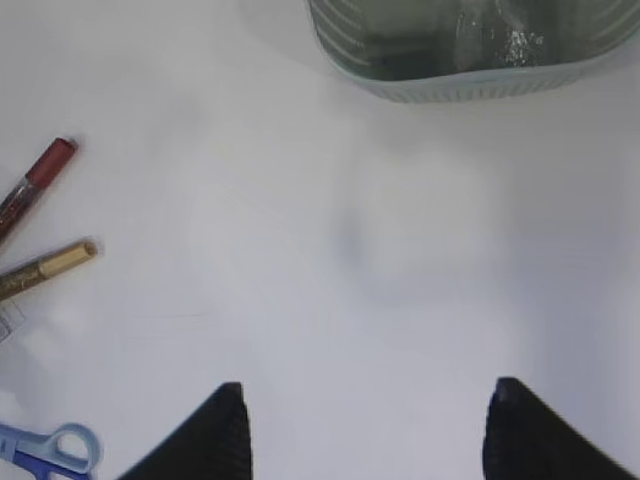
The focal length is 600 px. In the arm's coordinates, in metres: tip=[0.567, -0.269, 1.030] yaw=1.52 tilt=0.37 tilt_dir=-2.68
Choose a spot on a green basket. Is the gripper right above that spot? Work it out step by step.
Green basket: at (476, 43)
Where the gripper would land: (430, 274)
Offset right in the image ≈ 0.023 m
Offset up in the image ≈ 0.129 m
Image right, in the arm's axes = (cos(yaw), sin(yaw)) = (cos(1.52), sin(1.52)) = (0.051, 0.999)
Image up, in the arm's axes = (-sin(yaw), cos(yaw)) = (-0.999, 0.051)
Move = offset right × image right + offset up × image up = 0.023 × (0.051, 0.999) + 0.129 × (-0.999, 0.051) = (-0.128, 0.030) m
Goal = tip + move = (0.567, -0.269) + (-0.128, 0.030) = (0.439, -0.239) m
Length of the move = √((-0.128)² + 0.030²) = 0.131 m
Lined up (within 0.02 m)? 0.131 ≥ 0.02, so no
